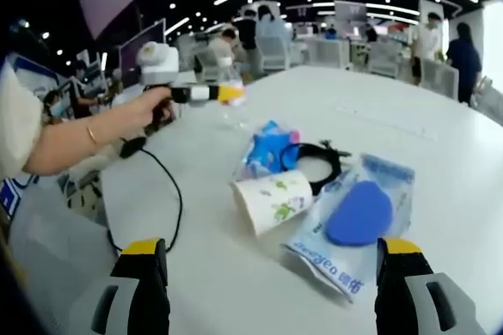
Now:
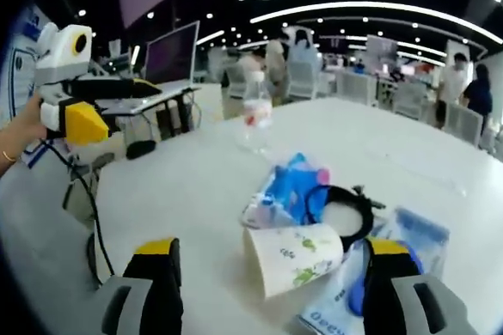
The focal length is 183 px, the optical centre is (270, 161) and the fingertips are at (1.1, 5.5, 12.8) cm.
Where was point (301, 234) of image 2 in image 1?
[274, 178]
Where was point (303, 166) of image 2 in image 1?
[275, 131]
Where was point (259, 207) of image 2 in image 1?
[243, 168]
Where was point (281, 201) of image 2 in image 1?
[259, 159]
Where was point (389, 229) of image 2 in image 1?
[355, 173]
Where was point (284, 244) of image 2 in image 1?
[262, 187]
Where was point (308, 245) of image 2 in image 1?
[281, 186]
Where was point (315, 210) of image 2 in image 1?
[288, 163]
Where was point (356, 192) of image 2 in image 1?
[324, 146]
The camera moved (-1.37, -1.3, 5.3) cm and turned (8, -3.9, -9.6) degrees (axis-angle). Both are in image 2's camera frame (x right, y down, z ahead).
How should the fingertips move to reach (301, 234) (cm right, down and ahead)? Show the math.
Match in image 1: (274, 178)
Lens distortion: too large to triangulate
Estimated depth ≈ 14.7 cm
Right of the camera ≈ 2.7 cm
Down from the camera ≈ 6.3 cm
From the fingertips = (right, down, depth) − fingertips = (2.7, 6.3, 14.7) − (1.1, 5.5, 12.8) = (1.6, 0.8, 1.9) cm
Between the fingers? no
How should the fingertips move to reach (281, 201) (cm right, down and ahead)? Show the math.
Match in image 1: (259, 159)
Lens distortion: small
With the camera's turn undone = (259, 159) rotated by (-8, 3.9, 9.6) degrees = (270, 184)
Shift in y = 184 − 201 = -17 px
Pixels from centre = 184 − 161 = 23 px
Depth = (focal length × move down − pixels from centre × move ahead) ÷ shift = (183 × (-1.3) − 23 × 5.3) ÷ (-17) = (-237.9 − 121.9) ÷ (-17) = -359.8 ÷ (-17) = 21.2 cm
Right of the camera = (x − centre x) × depth ÷ focal length = (281 − 270) × 21.2 ÷ 183 = 1.3 cm
Down from the camera = (y − centre y) × depth ÷ focal length = (201 − 161) × 21.2 ÷ 183 = 4.6 cm
From the fingertips = (right, down, depth) − fingertips = (1.3, 4.6, 21.2) − (1.1, 5.5, 12.8) = (0.2, -0.9, 8.4) cm
Between the fingers? no
